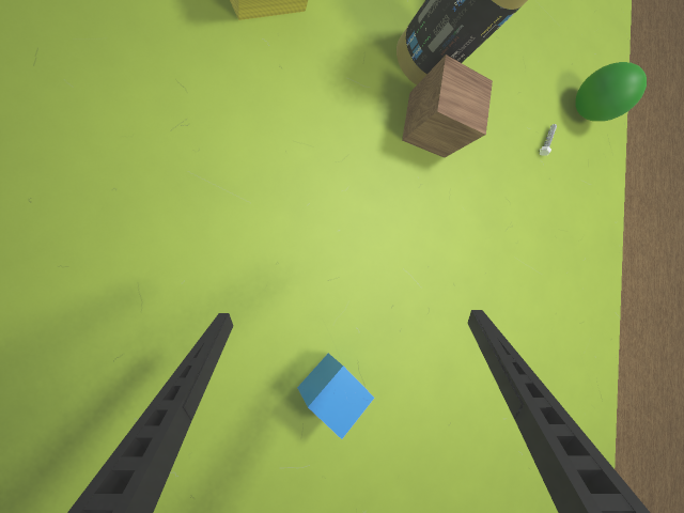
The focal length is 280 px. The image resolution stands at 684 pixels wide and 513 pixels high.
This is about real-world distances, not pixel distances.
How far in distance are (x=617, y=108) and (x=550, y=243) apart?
0.510ft

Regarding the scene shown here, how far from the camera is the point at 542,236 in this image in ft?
0.99

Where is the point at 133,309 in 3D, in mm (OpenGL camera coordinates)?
(-126, -32, -170)

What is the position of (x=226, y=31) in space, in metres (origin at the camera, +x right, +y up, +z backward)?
(-0.082, 0.159, -0.199)

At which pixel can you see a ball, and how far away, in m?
(610, 91), 0.290 m

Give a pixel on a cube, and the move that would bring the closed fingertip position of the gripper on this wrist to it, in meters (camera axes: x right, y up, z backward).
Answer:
[335,395], offset (-0.008, -0.061, -0.055)

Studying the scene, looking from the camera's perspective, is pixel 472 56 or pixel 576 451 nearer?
pixel 576 451

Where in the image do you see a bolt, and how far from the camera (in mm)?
(547,142), 303 mm

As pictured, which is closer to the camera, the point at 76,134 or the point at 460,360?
the point at 76,134

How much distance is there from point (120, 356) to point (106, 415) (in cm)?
3.3

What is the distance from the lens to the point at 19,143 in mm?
157

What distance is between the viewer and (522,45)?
308mm

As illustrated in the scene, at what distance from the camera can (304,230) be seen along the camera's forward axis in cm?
21.0

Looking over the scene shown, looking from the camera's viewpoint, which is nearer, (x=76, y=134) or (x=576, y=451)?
(x=576, y=451)

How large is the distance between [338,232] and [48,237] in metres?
0.17

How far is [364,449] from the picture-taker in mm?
216

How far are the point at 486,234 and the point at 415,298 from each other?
102 mm

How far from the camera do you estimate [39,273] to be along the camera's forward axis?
156mm

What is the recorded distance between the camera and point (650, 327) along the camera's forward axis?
184.3cm

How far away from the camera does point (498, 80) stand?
29.2cm

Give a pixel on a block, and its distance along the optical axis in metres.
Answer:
(448, 108), 0.206 metres
